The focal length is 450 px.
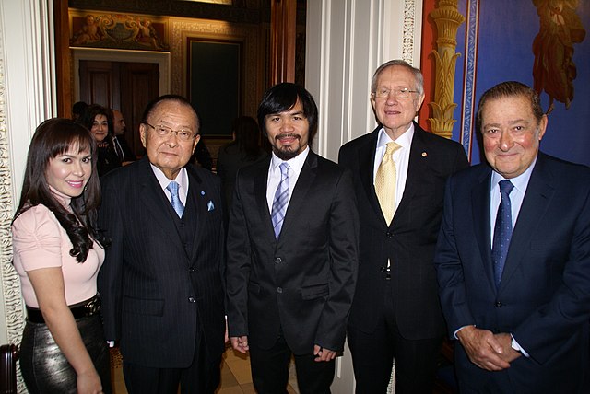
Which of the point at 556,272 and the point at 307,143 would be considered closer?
the point at 556,272

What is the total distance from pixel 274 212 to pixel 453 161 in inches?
34.9

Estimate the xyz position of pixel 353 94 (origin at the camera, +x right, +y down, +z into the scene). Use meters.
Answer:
(0.38, -0.66, 2.91)

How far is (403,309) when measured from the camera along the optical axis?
209 centimetres

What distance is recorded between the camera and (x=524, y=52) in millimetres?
2793

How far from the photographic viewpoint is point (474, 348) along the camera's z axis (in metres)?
1.85

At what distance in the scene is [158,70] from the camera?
32.2ft

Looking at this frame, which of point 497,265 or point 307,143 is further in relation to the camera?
point 307,143

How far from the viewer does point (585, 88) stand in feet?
8.27

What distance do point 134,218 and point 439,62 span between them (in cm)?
197

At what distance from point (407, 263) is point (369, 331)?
38 centimetres

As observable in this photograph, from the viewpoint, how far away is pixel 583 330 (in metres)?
1.78

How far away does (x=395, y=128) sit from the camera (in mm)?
2172

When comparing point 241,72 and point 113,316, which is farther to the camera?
point 241,72

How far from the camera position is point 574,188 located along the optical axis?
5.66ft

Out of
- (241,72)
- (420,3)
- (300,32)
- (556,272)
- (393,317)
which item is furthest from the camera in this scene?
(241,72)

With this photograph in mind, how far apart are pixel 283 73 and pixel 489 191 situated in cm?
187

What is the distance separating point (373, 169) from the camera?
87.4 inches

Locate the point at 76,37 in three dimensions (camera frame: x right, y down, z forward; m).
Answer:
(-4.36, -3.20, 9.09)

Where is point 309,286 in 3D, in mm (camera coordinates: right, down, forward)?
(65, 408, 2062)

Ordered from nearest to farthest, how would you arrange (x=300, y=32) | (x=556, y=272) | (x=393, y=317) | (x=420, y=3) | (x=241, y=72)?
(x=556, y=272)
(x=393, y=317)
(x=420, y=3)
(x=300, y=32)
(x=241, y=72)

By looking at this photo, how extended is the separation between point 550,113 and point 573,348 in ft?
4.95

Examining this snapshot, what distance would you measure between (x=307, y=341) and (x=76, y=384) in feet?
3.17
